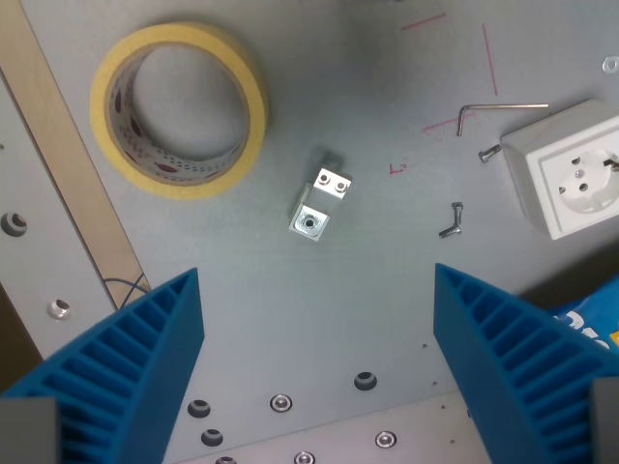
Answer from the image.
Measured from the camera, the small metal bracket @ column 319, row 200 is 402 mm away.
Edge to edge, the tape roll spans 103 mm.
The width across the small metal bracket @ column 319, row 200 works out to 24 mm.
